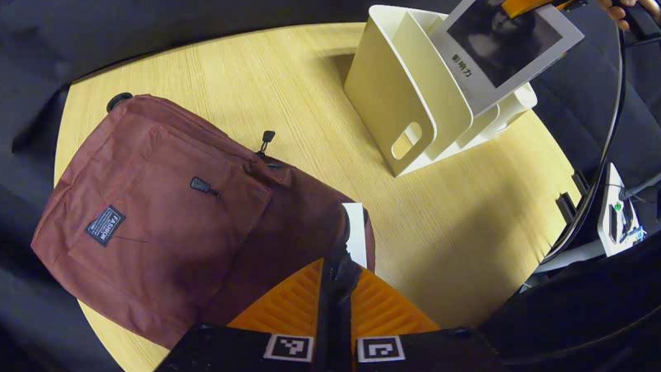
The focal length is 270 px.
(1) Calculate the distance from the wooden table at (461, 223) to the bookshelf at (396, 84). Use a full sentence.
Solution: Taking depth into account, the wooden table at (461, 223) and the bookshelf at (396, 84) are 295mm apart.
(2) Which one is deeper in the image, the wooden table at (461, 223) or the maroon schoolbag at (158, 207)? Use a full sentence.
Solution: From the camera's viewpoint, the farther of the maroon schoolbag at (158, 207) and the wooden table at (461, 223) is the wooden table.
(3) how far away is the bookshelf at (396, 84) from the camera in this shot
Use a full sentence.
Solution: Along the camera's viewing axis, the bookshelf at (396, 84) is 328mm out.
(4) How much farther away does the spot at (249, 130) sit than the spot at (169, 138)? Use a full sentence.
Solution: Behind the spot at (169, 138), at a greater camera distance, sits the spot at (249, 130), by 133mm.
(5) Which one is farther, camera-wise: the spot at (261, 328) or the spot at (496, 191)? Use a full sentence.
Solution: When the spot at (261, 328) and the spot at (496, 191) are compared by camera distance, the farther is the spot at (496, 191).
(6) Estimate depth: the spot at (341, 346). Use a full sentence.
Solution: Seen from the camera, the spot at (341, 346) lies at a depth of 76mm.
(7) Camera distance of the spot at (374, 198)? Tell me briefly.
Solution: The depth at the spot at (374, 198) is 400mm.
